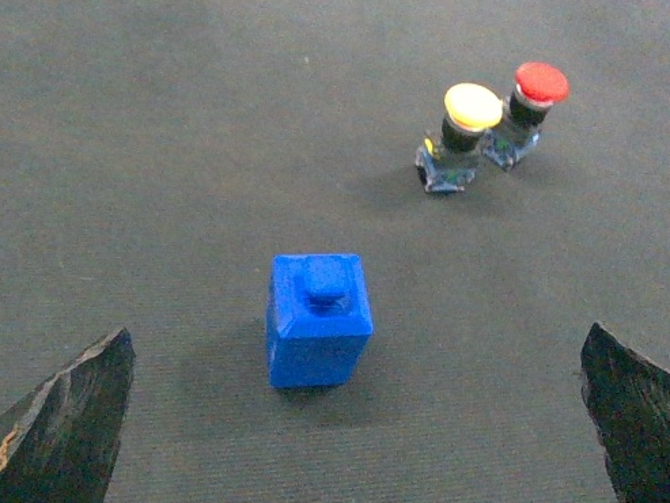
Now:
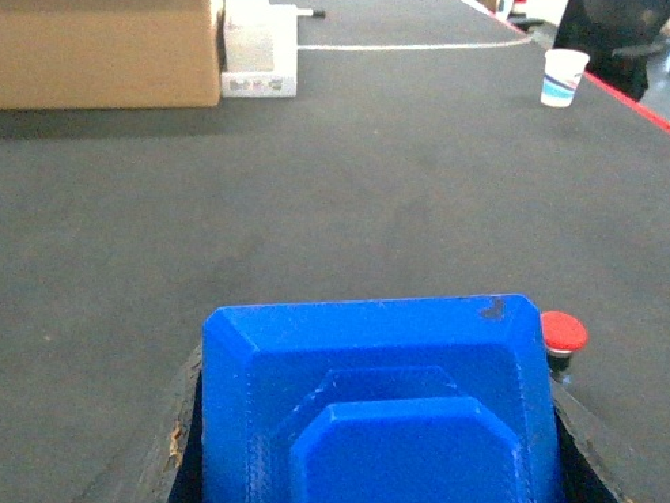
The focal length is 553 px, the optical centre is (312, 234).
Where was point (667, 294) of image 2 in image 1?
[642, 80]
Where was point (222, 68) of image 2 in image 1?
out of view
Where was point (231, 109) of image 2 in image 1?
out of view
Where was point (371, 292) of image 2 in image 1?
[340, 45]
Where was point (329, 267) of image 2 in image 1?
[295, 16]
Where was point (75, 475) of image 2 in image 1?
[8, 188]
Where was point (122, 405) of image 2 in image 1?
[60, 128]
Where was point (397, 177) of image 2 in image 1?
out of view
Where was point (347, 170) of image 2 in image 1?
out of view
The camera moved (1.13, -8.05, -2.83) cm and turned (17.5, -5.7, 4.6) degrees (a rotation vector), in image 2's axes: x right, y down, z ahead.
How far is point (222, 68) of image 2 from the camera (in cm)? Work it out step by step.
Match in image 1: out of view, so can't triangulate
Estimated depth ≈ 103.1 cm
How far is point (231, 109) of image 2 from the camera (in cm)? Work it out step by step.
Match in image 1: out of view, so can't triangulate
Estimated depth ≈ 99.3 cm
